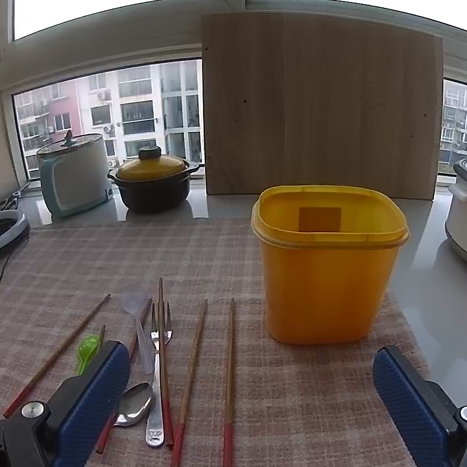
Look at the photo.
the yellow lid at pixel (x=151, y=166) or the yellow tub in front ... The yellow tub.
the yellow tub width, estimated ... 0.117 meters.
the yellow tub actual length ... 0.167 meters.
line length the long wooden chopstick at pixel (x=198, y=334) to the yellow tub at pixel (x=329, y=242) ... 0.183 meters.
